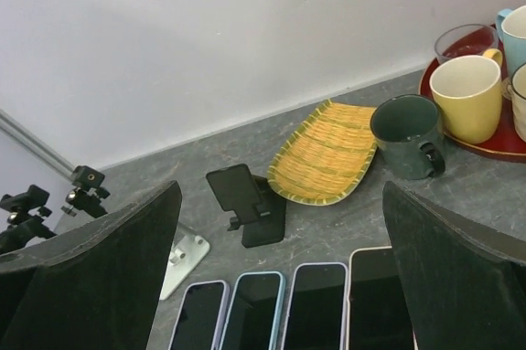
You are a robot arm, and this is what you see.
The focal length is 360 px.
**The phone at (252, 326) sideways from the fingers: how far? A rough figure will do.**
Left 40 mm

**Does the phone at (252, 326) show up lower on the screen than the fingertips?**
Yes

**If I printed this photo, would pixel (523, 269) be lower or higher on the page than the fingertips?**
Lower

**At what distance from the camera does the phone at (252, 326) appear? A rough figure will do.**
~447 mm

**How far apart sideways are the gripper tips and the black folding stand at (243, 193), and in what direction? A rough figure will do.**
Left 56 mm

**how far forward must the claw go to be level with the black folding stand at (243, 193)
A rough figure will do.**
~190 mm

